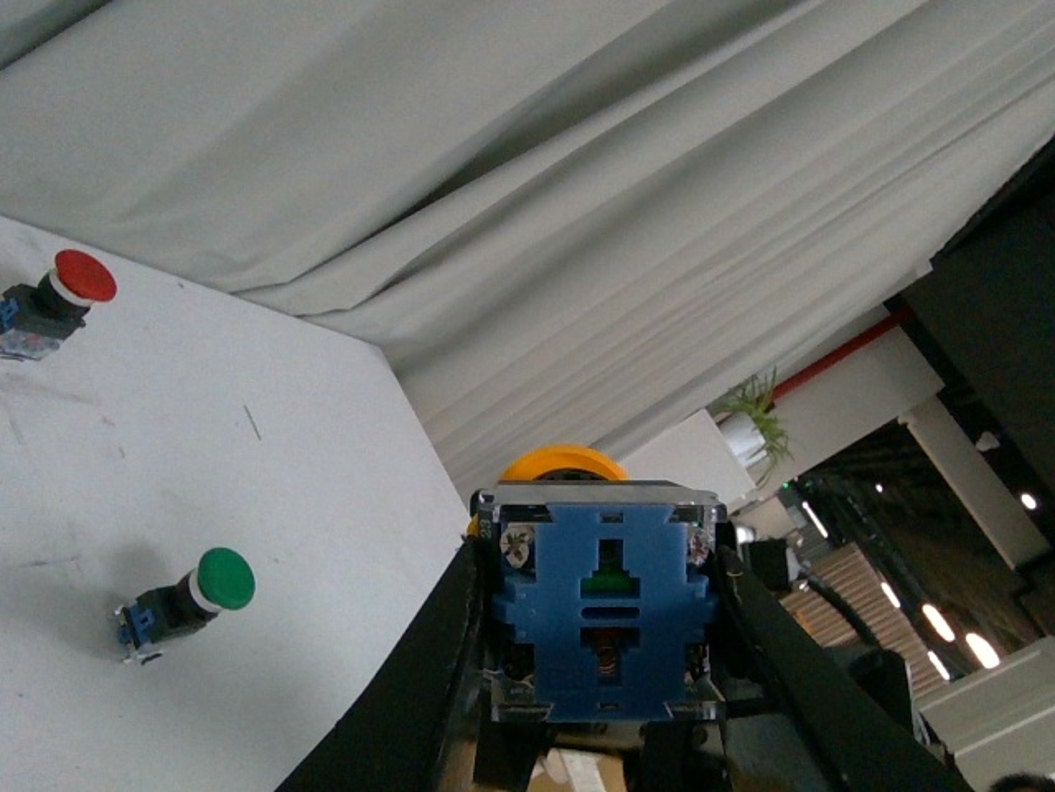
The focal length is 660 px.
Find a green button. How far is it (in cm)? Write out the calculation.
Pixel: (225, 578)
Opposite edges: (226, 548), (226, 608)
Span in the image = 608 - 548 = 60 px
Actual span ≈ 3.3 cm
Distance = focal length * actual span / span in the image = 660 * 3.3 / 60 = 36.3 cm
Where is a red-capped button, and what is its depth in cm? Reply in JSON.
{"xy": [83, 273], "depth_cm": 39.6}
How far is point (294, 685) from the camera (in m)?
0.468
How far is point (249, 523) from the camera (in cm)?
52.5
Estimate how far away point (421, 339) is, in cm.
96.6
